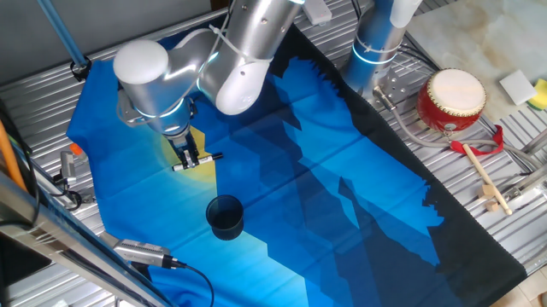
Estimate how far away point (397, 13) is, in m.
0.914
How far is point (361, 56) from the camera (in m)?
1.086
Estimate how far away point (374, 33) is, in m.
1.000
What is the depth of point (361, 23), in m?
1.033
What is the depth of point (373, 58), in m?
1.067
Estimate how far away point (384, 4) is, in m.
0.918
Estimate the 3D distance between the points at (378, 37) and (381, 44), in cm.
2.4
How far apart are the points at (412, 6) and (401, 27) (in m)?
0.070
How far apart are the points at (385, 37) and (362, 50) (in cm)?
8.1
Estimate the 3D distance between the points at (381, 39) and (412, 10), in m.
0.101
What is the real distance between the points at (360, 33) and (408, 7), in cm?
16.2
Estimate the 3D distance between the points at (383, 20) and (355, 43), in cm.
13.3
